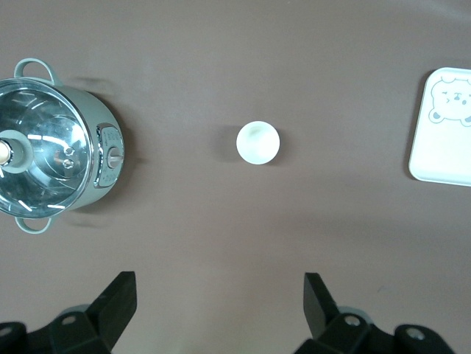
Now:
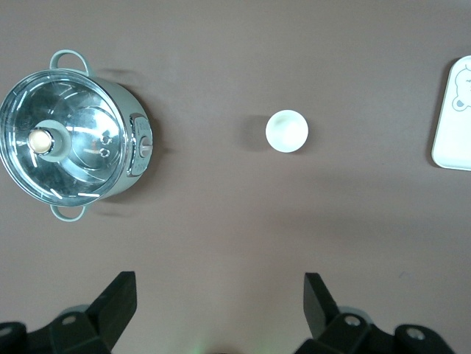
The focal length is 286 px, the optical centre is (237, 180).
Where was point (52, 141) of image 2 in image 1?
[11, 152]
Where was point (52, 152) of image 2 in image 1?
[12, 163]
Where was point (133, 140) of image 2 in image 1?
[100, 150]
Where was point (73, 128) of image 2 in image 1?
[42, 137]
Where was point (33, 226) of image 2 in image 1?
[4, 236]
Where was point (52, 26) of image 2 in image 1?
[23, 33]
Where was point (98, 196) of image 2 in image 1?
[63, 208]
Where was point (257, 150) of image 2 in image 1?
[232, 161]
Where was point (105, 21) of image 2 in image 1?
[78, 28]
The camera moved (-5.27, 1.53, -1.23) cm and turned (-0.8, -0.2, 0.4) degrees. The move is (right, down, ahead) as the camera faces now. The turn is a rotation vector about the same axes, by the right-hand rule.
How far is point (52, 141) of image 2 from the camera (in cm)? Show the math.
Match in image 1: (11, 152)
Lens distortion: small
Without the rotation = (11, 152) rotated by (0.8, 0.2, -0.4) degrees = (12, 150)
Parallax in x = 12 − 52 = -40 px
Pixels from centre = 12 − 237 = -225 px
Depth = (focal length × move right − pixels from centre × move ahead) ÷ parallax = (286 × (-5.27) − (-225) × (-1.23)) ÷ (-40) = (-1507.22 − 276.75) ÷ (-40) = -1783.97 ÷ (-40) = 44.6 cm
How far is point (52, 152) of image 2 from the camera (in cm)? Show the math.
Match in image 1: (12, 163)
Lens distortion: small
Without the rotation = (12, 163) rotated by (0.8, 0.2, -0.4) degrees = (13, 161)
Parallax in x = 13 − 52 = -39 px
Pixels from centre = 13 − 237 = -224 px
Depth = (focal length × move right − pixels from centre × move ahead) ÷ parallax = (286 × (-5.27) − (-224) × (-1.23)) ÷ (-39) = (-1507.22 − 275.52) ÷ (-39) = -1782.74 ÷ (-39) = 45.7 cm
